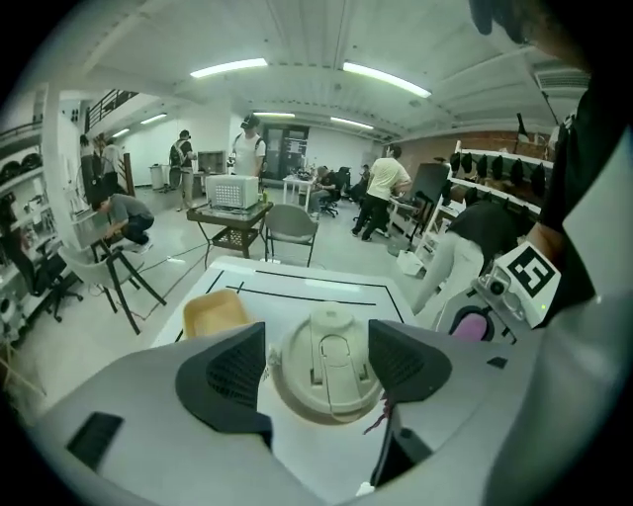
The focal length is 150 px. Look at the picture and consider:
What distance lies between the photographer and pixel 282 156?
17.785 ft

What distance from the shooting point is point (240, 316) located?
0.954 feet

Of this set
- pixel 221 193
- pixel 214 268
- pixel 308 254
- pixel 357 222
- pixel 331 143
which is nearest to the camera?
pixel 214 268

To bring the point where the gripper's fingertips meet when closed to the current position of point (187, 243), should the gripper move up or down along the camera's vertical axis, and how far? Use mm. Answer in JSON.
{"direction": "up", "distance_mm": 164}

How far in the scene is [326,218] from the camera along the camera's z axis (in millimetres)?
3648

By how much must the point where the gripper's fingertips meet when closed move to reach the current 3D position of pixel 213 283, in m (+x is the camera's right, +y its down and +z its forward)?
(-0.299, 0.037, 0.253)

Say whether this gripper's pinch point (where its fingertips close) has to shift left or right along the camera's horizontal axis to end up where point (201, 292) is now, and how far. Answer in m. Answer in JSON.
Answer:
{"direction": "left", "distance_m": 0.313}

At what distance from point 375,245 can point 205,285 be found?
285.3 cm

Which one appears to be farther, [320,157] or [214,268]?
[320,157]

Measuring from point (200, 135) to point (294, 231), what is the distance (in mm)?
4808

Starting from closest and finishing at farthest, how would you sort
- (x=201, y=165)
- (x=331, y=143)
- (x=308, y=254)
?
(x=308, y=254), (x=201, y=165), (x=331, y=143)

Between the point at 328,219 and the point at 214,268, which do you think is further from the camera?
the point at 328,219

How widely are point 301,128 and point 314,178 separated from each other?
3255 mm

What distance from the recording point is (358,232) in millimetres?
3077

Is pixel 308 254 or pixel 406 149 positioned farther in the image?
pixel 406 149

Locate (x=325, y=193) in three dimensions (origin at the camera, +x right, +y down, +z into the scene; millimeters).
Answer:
(206, -1408, 3483)

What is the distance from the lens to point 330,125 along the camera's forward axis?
4569 millimetres

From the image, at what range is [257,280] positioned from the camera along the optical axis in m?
0.415

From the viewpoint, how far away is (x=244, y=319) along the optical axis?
0.280 meters

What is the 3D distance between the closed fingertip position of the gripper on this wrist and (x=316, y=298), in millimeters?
297

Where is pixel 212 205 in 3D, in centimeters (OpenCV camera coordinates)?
(-103.0, -45.1, 125.1)

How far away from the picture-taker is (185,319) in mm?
220

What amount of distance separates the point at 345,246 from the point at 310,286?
223.7 centimetres

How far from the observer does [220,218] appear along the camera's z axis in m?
1.077

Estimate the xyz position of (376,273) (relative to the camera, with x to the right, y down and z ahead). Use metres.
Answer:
(0.859, 0.326, 2.080)

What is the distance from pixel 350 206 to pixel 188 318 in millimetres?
5469

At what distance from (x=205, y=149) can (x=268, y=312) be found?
17.483ft
